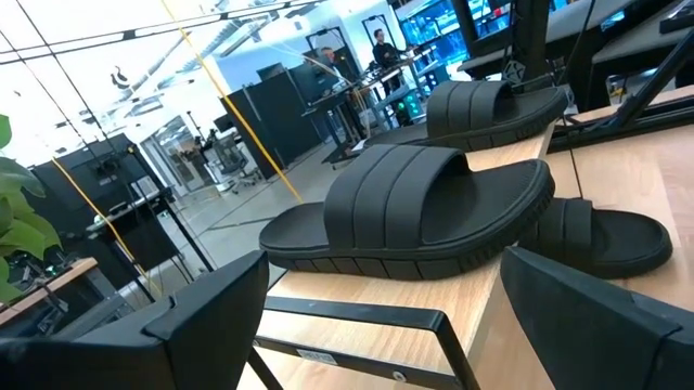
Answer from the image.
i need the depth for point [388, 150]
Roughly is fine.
About 28 centimetres
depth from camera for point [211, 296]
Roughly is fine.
About 7 centimetres
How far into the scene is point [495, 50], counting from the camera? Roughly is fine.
About 112 centimetres
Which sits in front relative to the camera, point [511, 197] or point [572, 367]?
Point [572, 367]
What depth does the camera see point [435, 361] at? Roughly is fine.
About 17 centimetres
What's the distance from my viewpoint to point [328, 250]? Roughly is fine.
About 28 centimetres
